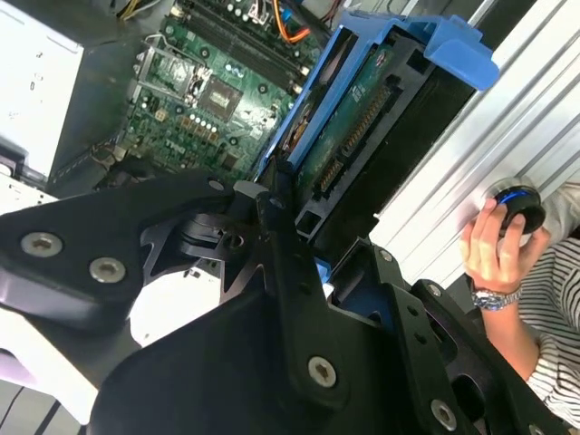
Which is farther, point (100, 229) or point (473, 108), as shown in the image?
point (473, 108)

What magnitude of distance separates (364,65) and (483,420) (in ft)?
0.386

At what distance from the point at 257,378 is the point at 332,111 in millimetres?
111

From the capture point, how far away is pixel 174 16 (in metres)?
0.372

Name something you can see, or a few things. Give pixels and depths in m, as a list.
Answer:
- round black-and-blue knob (517,204): 0.453 m

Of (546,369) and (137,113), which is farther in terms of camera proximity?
(546,369)

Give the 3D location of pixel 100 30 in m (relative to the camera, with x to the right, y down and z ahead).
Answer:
(-0.169, -0.167, 0.320)

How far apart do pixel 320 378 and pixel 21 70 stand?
0.343m

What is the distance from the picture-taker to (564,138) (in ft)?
1.473

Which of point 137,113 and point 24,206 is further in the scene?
point 137,113

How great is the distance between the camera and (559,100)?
427 millimetres

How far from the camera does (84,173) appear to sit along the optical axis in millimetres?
387

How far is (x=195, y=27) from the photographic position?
15.05 inches

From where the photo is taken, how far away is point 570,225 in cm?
73.6

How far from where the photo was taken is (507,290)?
531 millimetres

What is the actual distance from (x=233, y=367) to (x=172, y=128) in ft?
1.408

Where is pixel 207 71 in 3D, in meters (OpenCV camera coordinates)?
(-0.092, -0.166, 0.410)

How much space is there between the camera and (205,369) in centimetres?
6.2
